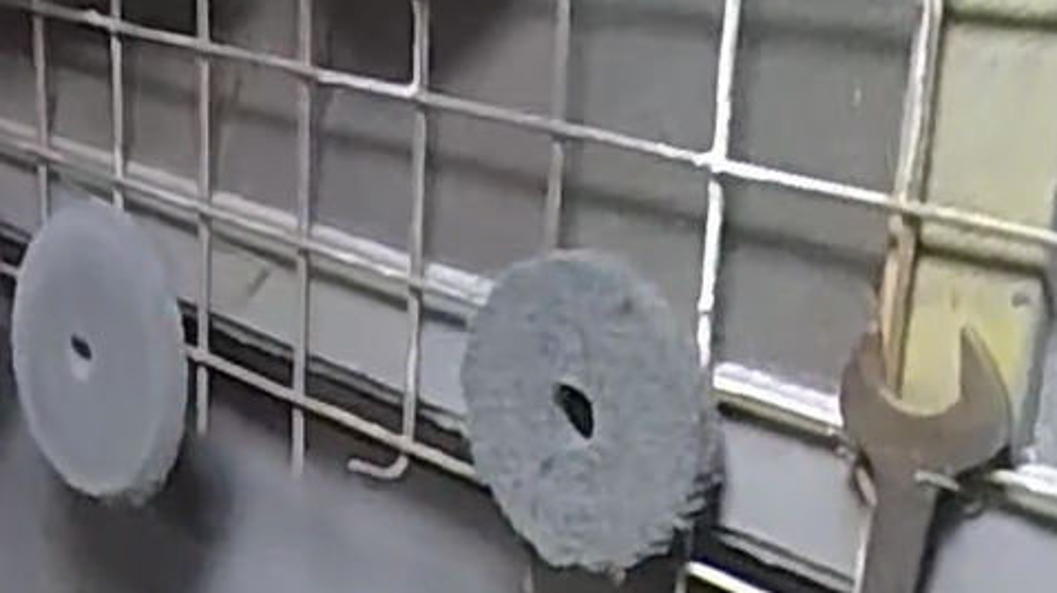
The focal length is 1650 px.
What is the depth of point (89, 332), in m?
0.600
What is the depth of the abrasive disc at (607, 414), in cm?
44.3
